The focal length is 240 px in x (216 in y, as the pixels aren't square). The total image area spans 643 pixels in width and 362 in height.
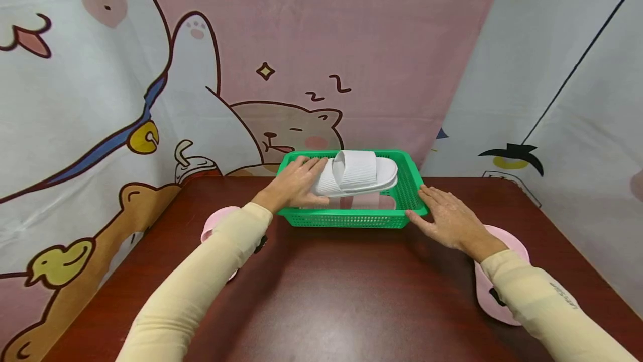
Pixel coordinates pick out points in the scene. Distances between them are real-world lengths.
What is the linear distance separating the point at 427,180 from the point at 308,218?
46.6 cm

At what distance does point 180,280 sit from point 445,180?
77.3 centimetres

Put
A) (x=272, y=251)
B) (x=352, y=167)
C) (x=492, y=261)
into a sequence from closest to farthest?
(x=492, y=261) → (x=352, y=167) → (x=272, y=251)

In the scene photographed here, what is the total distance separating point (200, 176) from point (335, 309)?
62.2 cm

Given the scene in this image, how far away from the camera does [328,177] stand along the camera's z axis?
497 millimetres

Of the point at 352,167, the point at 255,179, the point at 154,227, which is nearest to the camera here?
the point at 352,167

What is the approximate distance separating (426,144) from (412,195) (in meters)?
0.19

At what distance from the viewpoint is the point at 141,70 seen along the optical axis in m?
0.53

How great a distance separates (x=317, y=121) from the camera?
617 millimetres

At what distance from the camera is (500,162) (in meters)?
0.67

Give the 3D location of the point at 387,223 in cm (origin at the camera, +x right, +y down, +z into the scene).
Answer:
(17.0, 10.5, 55.2)

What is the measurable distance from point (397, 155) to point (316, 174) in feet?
0.95

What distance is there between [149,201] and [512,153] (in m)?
0.96

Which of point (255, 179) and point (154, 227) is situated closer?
point (154, 227)

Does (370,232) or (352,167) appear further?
(370,232)

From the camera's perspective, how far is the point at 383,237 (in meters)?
0.57

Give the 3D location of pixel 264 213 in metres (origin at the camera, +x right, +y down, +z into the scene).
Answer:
(-0.084, 0.058, 0.396)

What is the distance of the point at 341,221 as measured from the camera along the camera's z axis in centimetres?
55.5

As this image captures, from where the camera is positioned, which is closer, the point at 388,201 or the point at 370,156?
the point at 370,156

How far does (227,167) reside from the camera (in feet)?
2.53

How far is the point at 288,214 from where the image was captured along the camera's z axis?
1.810 ft

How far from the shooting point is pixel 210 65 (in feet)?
1.72

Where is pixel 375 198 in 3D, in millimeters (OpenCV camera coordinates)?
(148, 44, 574)
